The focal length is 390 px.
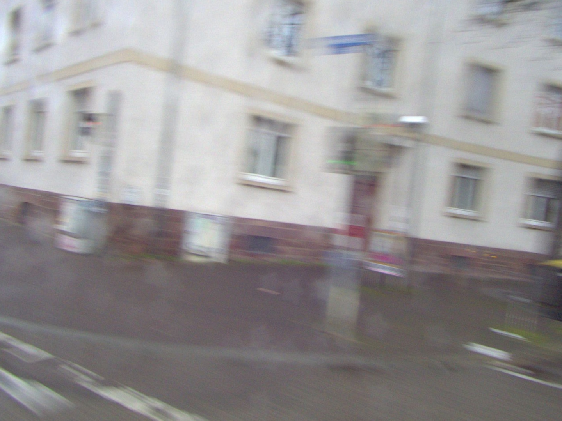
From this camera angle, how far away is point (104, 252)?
786cm

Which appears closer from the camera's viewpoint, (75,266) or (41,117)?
(75,266)

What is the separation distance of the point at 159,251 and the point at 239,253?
191 cm

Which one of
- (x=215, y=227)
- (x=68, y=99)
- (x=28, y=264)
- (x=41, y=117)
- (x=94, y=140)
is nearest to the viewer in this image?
(x=28, y=264)

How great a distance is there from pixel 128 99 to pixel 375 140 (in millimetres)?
5378

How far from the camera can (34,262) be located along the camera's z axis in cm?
702

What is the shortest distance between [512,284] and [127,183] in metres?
11.2

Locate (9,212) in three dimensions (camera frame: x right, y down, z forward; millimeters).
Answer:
(-8259, 72, 11833)

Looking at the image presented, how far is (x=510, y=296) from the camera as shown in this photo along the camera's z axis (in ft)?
29.8

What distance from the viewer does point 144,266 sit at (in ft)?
24.9

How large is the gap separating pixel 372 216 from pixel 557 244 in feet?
15.6

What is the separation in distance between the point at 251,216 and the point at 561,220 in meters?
7.12

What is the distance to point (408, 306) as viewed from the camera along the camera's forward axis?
7293 mm

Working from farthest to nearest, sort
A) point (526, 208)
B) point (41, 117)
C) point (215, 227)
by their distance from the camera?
1. point (526, 208)
2. point (41, 117)
3. point (215, 227)

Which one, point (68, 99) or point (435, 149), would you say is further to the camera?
point (435, 149)

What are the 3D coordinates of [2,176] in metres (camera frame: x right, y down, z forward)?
(-8.89, -1.06, 12.48)

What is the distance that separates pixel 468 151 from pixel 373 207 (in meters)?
3.47

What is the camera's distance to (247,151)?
9.29 m

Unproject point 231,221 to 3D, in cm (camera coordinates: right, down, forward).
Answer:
(-118, 25, 918)

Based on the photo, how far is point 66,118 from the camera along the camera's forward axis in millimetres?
9573

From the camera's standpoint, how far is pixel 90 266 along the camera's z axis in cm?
713

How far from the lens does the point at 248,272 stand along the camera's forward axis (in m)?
8.17

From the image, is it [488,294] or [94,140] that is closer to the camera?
[94,140]
